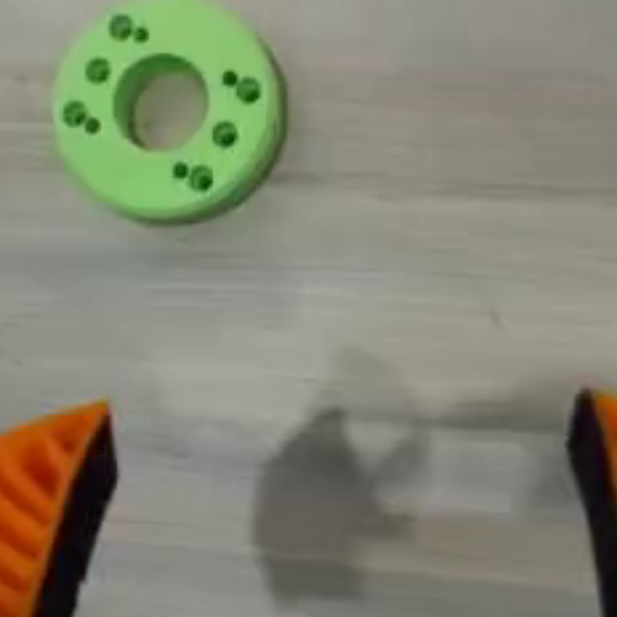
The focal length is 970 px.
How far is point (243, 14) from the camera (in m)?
0.395
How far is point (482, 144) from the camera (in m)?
0.380
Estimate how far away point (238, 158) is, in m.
0.371
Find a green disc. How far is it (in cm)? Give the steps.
Pixel: (166, 35)
Endpoints: (54, 109), (283, 109)
Size in the image = 283 - 54 = 229 px
True size ≈ 9.1 cm
Depth = focal length * true size / size in the image = 970 * 9.1 / 229 = 38.5 cm
